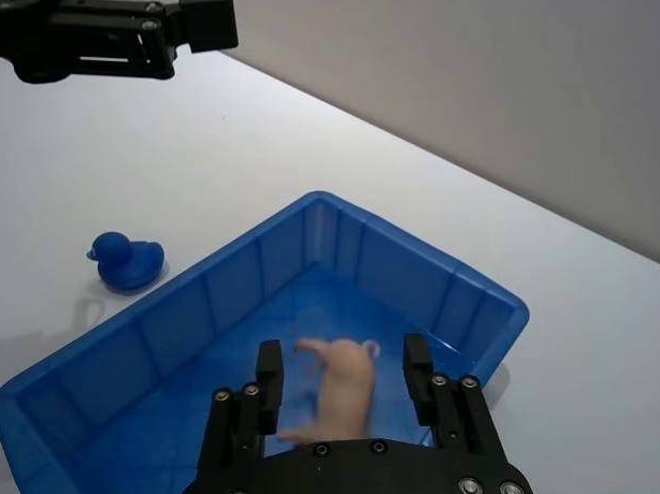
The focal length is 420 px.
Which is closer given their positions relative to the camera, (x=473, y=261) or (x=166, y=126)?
(x=473, y=261)

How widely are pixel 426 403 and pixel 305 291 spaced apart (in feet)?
0.691

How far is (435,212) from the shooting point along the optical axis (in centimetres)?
44.1

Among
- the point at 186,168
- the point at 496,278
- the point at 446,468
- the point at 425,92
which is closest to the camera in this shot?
the point at 446,468

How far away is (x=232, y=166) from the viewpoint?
1.571 feet

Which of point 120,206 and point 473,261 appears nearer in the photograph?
point 473,261

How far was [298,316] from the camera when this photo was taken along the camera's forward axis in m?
0.329

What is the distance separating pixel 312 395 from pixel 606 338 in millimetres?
240

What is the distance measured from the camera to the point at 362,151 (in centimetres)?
51.4

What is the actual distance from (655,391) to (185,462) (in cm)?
32.6

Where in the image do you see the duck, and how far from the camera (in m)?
(126, 260), 0.329 m

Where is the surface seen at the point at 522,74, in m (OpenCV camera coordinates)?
(0.193, -0.173, 0.420)

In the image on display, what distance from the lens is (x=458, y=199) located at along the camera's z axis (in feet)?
1.505

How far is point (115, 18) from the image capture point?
0.460 feet

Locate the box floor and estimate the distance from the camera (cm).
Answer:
(300, 306), 33.4 cm

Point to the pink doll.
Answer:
(343, 404)

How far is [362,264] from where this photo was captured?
1.094 feet

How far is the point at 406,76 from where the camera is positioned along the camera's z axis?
0.513m

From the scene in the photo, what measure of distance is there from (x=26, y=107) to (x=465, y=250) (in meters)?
0.572

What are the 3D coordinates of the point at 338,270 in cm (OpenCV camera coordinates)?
(0.7, 1.9, 35.7)
